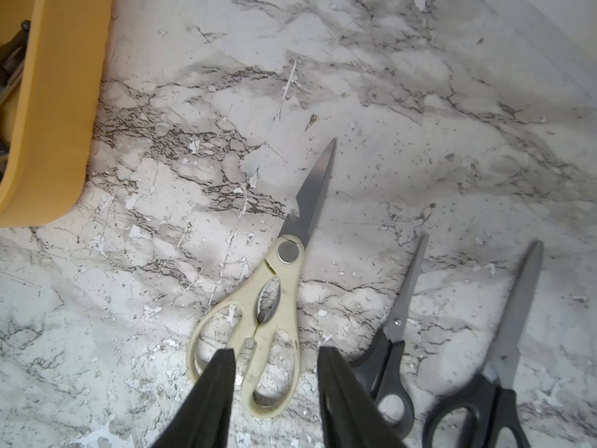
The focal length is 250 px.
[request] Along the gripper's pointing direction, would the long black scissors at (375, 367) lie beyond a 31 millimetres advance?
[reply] Yes
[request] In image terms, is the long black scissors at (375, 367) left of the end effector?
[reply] No
